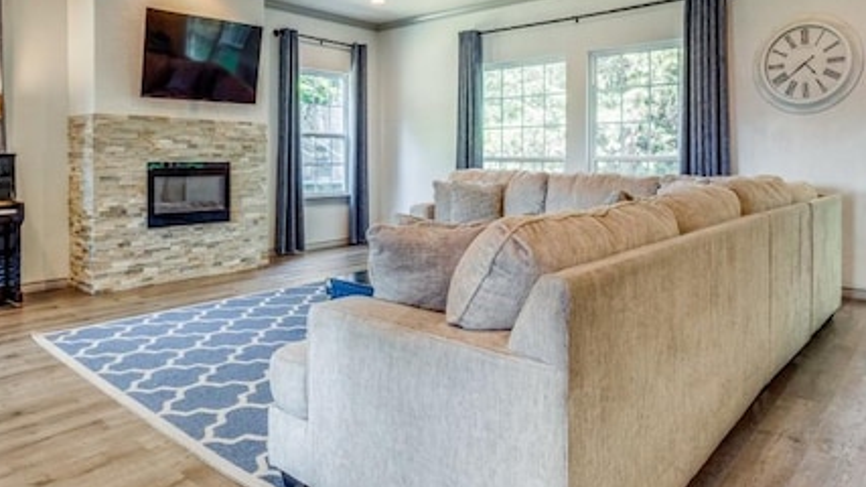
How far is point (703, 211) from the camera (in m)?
2.482
